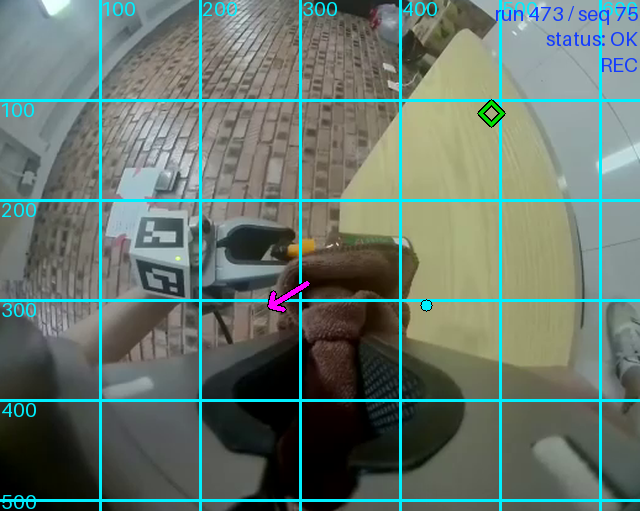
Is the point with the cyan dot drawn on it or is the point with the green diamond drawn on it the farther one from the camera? The point with the cyan dot drawn on it.
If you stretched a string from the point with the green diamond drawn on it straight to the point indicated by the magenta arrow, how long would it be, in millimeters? 674 millimeters.
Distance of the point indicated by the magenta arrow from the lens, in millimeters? 613 millimeters.
